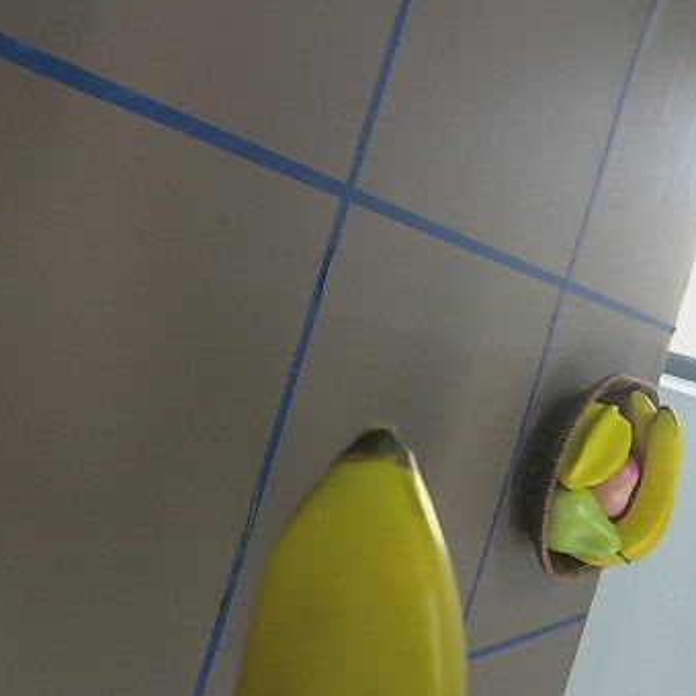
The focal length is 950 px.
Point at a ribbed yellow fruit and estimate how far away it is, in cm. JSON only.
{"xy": [355, 656], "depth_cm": 14.2}
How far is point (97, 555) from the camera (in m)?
0.533
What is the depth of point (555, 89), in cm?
82.7
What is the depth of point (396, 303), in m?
0.713
